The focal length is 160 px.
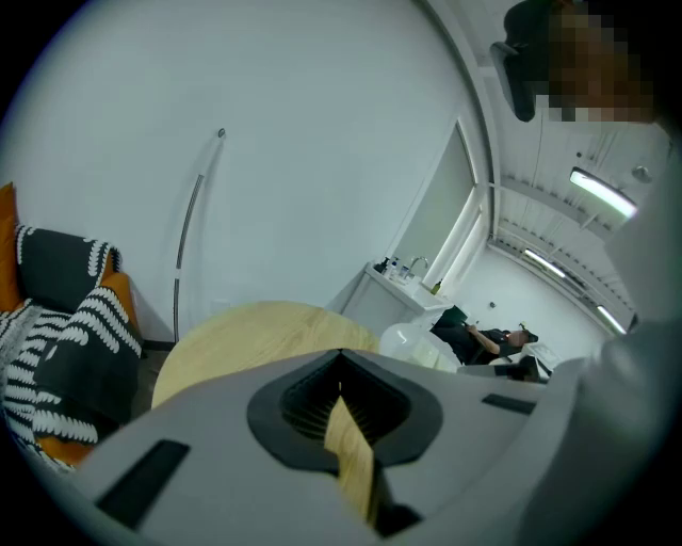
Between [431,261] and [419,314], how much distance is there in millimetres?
1633

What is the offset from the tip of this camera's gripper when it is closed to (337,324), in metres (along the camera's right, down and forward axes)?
(-0.023, 0.106, 0.374)

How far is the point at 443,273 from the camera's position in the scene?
274.5 centimetres

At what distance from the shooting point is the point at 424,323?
1.117m

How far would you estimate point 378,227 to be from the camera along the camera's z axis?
3.282 feet

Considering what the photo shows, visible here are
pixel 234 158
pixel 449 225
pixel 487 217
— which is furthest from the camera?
pixel 487 217

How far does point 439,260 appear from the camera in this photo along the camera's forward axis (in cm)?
238.5

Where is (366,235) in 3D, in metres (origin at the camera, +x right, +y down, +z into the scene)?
(0.146, -0.235, 0.971)

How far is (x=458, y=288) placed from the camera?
13.957 feet

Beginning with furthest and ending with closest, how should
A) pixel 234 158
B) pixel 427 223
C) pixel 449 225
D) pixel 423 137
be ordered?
1. pixel 449 225
2. pixel 427 223
3. pixel 423 137
4. pixel 234 158

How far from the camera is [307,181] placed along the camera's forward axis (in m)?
0.629

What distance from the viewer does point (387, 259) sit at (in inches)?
42.68

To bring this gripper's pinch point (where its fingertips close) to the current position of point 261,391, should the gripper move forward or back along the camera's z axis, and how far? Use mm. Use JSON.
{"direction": "back", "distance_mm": 54}

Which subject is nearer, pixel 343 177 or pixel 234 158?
pixel 234 158

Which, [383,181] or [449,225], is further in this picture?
[449,225]

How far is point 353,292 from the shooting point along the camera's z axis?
1.183 m

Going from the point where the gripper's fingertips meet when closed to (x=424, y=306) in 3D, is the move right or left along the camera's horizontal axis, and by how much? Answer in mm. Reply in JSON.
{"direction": "right", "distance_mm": 447}

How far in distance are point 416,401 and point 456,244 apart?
3.131m

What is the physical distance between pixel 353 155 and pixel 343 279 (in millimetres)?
724

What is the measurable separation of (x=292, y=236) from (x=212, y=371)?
2.025 ft

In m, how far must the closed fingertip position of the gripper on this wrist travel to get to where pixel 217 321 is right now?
0.342

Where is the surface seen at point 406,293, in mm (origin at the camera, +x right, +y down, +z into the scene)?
(370, 119, 888)

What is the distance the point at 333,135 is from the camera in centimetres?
57.2

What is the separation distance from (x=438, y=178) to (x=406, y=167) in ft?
2.423

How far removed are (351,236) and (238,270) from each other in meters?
0.614

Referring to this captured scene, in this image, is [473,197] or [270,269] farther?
[473,197]

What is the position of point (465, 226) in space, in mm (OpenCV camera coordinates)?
(2057, -783, 2266)
